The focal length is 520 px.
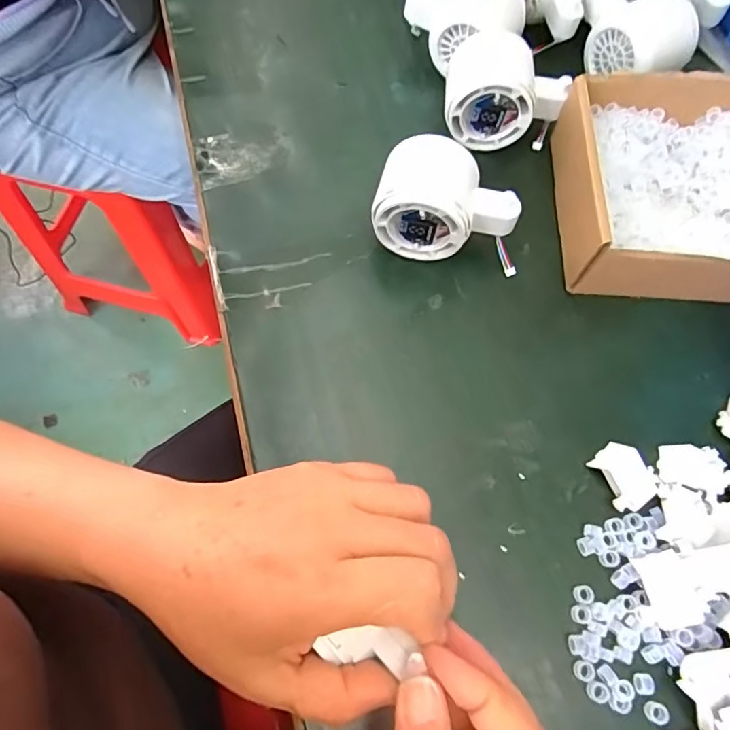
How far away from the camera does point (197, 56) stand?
398mm

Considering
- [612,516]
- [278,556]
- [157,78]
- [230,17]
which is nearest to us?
[278,556]

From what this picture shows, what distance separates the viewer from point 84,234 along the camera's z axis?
1.114 m

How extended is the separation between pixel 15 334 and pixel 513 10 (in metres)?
1.186

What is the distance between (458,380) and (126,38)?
1.997 feet

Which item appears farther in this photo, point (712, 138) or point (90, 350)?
point (90, 350)

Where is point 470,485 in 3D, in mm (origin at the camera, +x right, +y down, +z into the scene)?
(58, 66, 286)

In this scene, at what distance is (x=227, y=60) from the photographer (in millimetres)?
394

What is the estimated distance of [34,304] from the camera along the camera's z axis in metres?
1.127

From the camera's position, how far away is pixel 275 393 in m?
0.297

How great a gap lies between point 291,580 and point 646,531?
0.643ft

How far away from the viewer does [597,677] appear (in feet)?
0.825

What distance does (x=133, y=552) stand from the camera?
20.7cm

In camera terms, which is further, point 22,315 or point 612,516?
point 22,315

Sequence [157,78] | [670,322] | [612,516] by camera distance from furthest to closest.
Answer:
[157,78]
[670,322]
[612,516]

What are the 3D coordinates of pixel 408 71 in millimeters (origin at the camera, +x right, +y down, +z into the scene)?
(34, -229, 405)

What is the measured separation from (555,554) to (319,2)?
0.444m

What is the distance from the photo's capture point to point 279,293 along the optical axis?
0.322 m

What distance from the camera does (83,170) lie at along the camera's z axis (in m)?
0.627

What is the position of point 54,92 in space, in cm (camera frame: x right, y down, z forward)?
(-35.0, -30.7, 58.5)

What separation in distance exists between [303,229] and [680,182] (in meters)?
0.256

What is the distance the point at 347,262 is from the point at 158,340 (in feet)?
2.940

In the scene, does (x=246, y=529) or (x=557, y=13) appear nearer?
(x=246, y=529)
